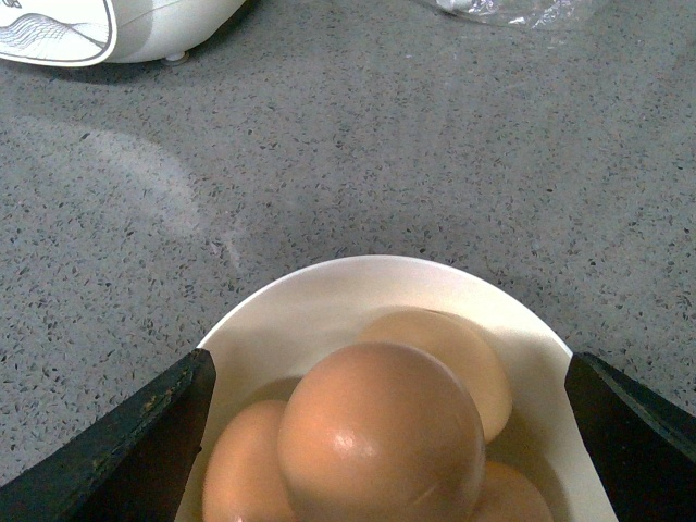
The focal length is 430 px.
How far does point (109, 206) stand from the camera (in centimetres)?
21.4

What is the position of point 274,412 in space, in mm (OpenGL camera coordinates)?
(-21, -41, -120)

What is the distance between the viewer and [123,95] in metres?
0.261

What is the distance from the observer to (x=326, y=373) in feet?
0.267

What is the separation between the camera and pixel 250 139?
235 millimetres

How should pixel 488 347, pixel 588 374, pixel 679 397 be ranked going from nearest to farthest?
pixel 588 374 → pixel 488 347 → pixel 679 397

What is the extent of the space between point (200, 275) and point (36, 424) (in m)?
0.080

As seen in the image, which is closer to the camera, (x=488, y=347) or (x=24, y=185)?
(x=488, y=347)

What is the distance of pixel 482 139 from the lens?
0.755 ft

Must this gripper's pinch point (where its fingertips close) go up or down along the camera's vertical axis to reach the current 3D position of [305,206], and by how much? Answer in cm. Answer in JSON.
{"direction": "up", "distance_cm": 5.1}

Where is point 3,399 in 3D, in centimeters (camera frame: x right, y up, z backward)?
(-13.1, -5.1, -16.3)

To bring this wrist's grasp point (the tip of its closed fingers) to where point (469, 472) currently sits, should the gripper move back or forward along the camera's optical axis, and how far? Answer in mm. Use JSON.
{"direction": "back", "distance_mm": 21}

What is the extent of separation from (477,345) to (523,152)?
0.457 feet

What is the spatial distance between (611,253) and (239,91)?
0.217m

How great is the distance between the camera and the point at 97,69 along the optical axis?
27.6cm

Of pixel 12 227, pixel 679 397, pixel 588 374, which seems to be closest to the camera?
pixel 588 374

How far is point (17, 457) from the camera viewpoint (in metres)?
0.152

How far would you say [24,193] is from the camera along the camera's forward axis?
221mm

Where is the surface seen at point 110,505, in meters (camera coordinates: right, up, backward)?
(-0.035, -0.036, -0.064)

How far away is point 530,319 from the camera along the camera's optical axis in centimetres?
12.0

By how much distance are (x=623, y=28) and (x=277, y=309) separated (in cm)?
30.3

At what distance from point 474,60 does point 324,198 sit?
14.4 cm

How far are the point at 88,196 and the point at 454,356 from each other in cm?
19.8

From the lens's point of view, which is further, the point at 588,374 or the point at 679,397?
the point at 679,397

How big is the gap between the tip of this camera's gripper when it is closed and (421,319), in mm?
33

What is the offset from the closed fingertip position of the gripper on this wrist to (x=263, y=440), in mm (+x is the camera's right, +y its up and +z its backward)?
(-30, -23, -13)

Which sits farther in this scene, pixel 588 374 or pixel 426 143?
pixel 426 143
